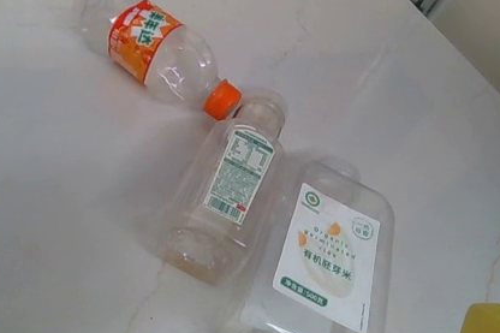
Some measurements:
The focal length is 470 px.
Operator: Looking at this photo's reflection in a mirror, which side of the picture is the orange-labelled bottle at (146, 46) on, left or right? Return JSON.
Robot: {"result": "right"}
Operator: One statement says the orange-labelled bottle at (146, 46) is right of the image centre; another says it is left. Which should be rejected, the second or the first? Return JSON.
Robot: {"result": "the first"}
Operator: If the wrist camera rolled 180 degrees about its lens axis, on which side of the flat bottle at (317, 280) would the narrow bottle at (227, 191) appear, left or right? Return JSON.
Robot: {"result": "right"}
Operator: If the wrist camera were rolled a full turn about its viewing axis before the shot, which side of the narrow bottle at (227, 191) would the flat bottle at (317, 280) appear on, left or right? Return JSON.
Robot: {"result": "right"}
